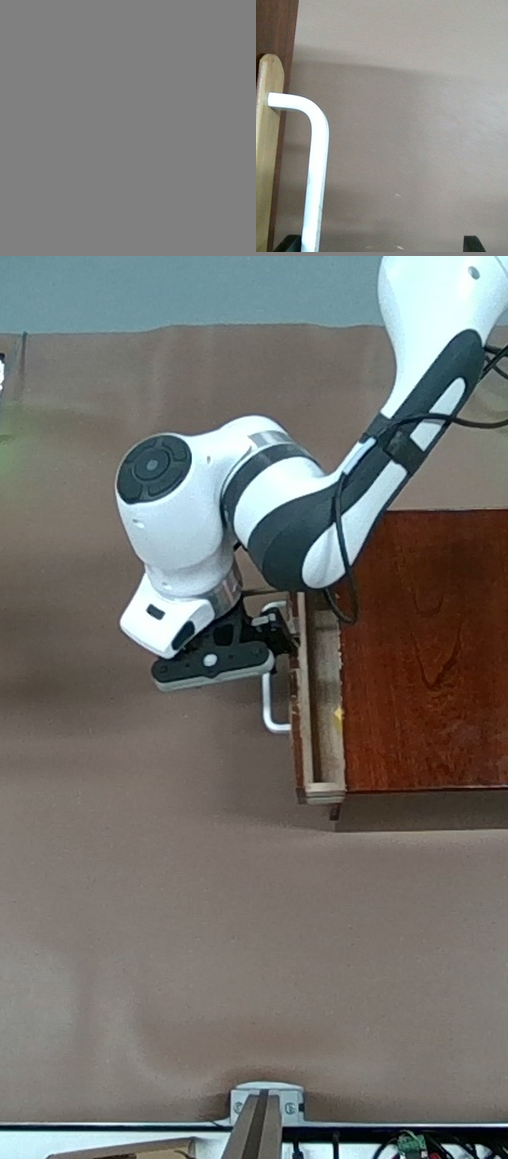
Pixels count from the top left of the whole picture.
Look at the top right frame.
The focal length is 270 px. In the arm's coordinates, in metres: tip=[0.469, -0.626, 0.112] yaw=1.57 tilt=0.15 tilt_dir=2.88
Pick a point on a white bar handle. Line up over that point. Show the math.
White bar handle: at (314, 179)
Spot straight below the gripper: (386, 213)
Error right in the image ≈ -0.033 m
Error up in the image ≈ 0.045 m
Image right, in the arm's axes = (cos(yaw), sin(yaw)) = (cos(1.57), sin(1.57)) = (0.001, 1.000)
Image up, in the arm's axes = (-sin(yaw), cos(yaw)) = (-1.000, 0.001)
Move = error right × image right + error up × image up = -0.033 × (0.001, 1.000) + 0.045 × (-1.000, 0.001) = (-0.045, -0.033) m
Target = tip + move = (0.469, -0.626) + (-0.045, -0.033) = (0.424, -0.659) m
Distance to move = √((-0.045)² + (-0.033)²) = 0.056 m
Lined up before moving (within 0.02 m)? 0.056 ≥ 0.02, so no
